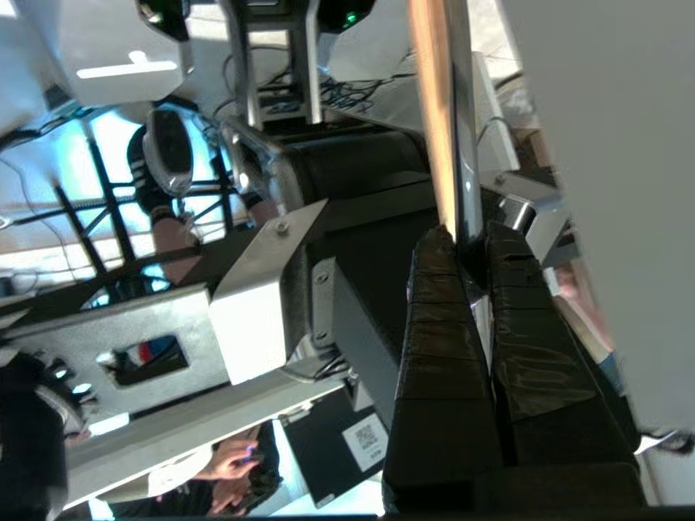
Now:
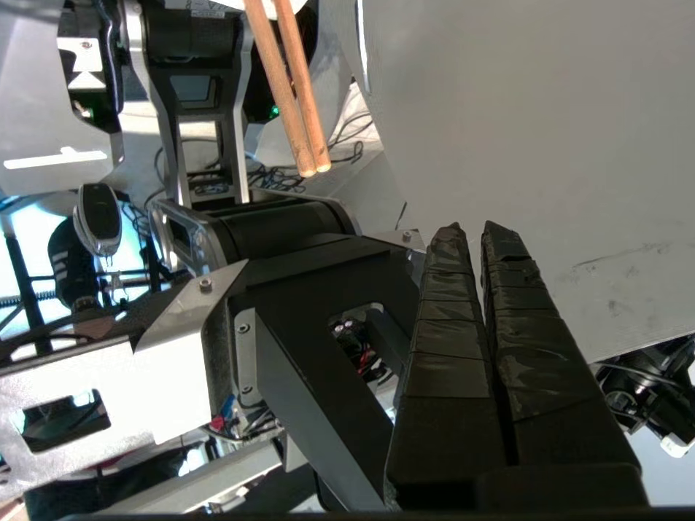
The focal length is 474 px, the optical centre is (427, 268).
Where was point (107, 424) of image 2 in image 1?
[186, 364]
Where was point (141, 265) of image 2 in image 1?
[211, 176]
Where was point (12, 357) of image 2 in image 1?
[93, 303]
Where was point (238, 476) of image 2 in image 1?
[306, 393]
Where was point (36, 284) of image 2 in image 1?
[117, 190]
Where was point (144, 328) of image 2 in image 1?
[220, 276]
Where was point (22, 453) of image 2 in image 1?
[108, 387]
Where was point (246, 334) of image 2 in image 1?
[323, 283]
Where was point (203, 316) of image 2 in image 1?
[280, 265]
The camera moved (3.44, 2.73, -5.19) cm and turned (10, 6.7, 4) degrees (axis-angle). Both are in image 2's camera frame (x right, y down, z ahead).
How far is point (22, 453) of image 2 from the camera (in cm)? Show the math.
Match in image 1: (108, 387)
Lens distortion: small
With the camera's turn undone = (108, 387) rotated by (-10, -6.7, -4) degrees = (7, 525)
Parallax in y = 525 - 453 = 72 px
Pixels from centre = 525 - 268 = 257 px
Depth = (focal length * move down - pixels from centre * move ahead) / parallax = (474 * 2.73 - 257 * (-5.19)) / 72 = (1294.02 - (-1333.83)) / 72 = 2627.85 / 72 = 36.5 cm
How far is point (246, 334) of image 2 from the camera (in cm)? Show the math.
Match in image 1: (323, 283)
Lens distortion: small
With the camera's turn undone = (323, 283) rotated by (-10, -6.7, -4) degrees = (264, 379)
Parallax in y = 379 - 334 = 45 px
Pixels from centre = 379 - 268 = 111 px
Depth = (focal length * move down - pixels from centre * move ahead) / parallax = (474 * 2.73 - 111 * (-5.19)) / 45 = (1294.02 - (-576.09)) / 45 = 1870.11 / 45 = 41.6 cm
